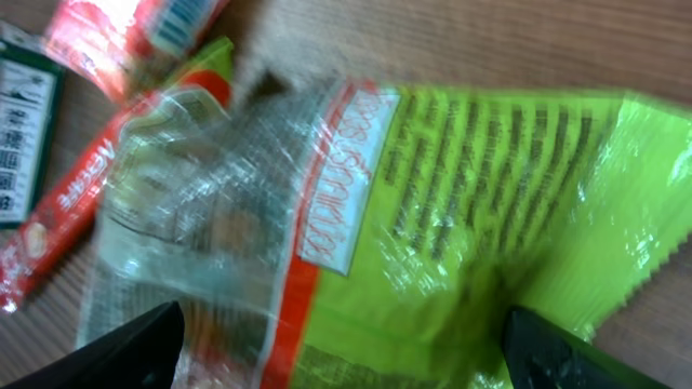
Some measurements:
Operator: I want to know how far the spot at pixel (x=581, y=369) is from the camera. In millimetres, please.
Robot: Approximately 65 millimetres.
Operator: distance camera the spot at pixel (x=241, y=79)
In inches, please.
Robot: The depth is 5.7 inches.
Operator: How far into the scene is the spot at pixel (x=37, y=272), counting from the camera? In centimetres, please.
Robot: Looks like 18.3 centimetres.
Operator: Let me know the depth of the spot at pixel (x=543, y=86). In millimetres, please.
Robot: The camera is 102 millimetres from the spot at pixel (x=543, y=86).
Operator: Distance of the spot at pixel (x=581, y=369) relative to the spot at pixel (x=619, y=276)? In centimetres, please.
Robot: Around 3.6 centimetres.
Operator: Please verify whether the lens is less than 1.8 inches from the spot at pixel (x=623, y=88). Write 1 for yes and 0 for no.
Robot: 0
